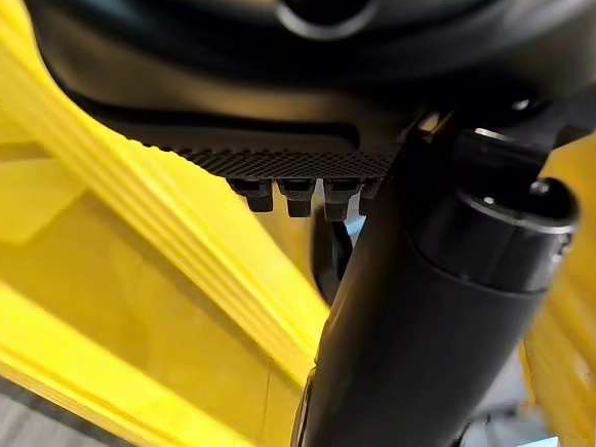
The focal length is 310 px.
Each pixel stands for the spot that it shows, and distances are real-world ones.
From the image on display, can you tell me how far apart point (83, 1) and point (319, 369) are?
0.092 meters

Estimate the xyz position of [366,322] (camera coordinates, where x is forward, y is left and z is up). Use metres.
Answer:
(0.069, -0.016, -0.023)

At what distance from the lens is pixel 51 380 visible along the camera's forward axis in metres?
0.472

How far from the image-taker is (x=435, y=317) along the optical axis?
6.0 centimetres

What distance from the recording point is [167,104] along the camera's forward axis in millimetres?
62

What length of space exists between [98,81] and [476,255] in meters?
0.073

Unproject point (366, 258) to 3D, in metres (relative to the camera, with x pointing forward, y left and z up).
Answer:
(0.068, -0.015, -0.008)

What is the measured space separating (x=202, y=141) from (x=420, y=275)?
5.3 cm

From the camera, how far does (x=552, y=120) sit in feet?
0.170

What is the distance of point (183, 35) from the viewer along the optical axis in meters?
0.052

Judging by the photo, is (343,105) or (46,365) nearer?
(343,105)

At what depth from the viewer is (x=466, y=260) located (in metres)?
0.054

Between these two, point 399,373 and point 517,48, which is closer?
point 517,48

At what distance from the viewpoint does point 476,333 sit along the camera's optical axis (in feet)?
0.193

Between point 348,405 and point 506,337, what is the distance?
0.041 metres

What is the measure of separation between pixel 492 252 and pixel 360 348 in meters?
0.037

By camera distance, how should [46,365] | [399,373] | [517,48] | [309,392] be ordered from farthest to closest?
[46,365] → [309,392] → [399,373] → [517,48]

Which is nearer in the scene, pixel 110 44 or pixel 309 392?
pixel 110 44

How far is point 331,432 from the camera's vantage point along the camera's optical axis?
0.267 ft

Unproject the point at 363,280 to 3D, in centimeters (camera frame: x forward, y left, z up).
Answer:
(6.9, -1.5, -1.3)

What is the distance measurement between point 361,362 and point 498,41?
6.8 centimetres

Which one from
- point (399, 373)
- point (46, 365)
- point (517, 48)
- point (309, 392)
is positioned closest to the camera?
point (517, 48)

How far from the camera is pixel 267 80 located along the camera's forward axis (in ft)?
0.184
